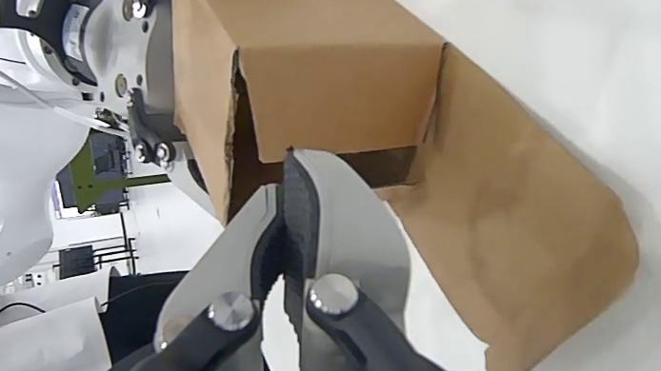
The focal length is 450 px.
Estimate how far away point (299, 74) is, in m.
0.14
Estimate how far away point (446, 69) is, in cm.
15.8
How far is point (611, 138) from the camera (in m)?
0.11
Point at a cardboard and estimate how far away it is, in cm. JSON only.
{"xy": [285, 56], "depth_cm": 13.9}
